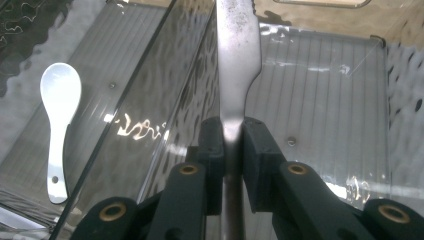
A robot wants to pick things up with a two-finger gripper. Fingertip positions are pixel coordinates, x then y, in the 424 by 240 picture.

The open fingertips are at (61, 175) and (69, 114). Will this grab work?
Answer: No

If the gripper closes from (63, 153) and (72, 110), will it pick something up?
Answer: No

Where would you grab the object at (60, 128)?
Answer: [[45, 134], [87, 130]]

